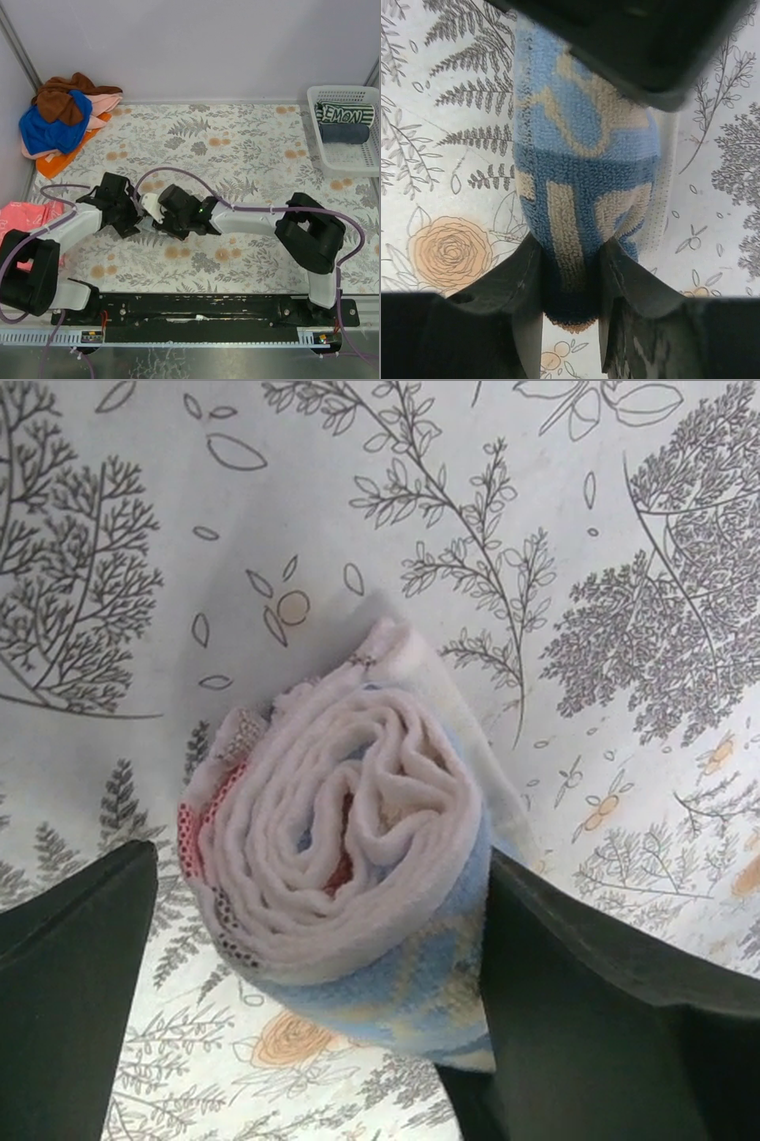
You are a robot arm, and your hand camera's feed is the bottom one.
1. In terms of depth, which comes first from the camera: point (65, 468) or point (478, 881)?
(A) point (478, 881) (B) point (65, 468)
(B) point (65, 468)
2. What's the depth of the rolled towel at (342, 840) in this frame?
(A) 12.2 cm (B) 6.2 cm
(A) 12.2 cm
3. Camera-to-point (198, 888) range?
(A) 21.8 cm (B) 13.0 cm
(B) 13.0 cm
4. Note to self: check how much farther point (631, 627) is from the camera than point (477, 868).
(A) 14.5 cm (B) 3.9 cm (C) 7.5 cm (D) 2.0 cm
(C) 7.5 cm
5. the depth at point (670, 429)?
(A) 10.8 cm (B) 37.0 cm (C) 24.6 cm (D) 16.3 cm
(D) 16.3 cm
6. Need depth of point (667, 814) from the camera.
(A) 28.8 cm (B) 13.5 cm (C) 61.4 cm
(A) 28.8 cm
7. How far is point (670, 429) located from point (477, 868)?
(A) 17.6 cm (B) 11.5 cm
(B) 11.5 cm
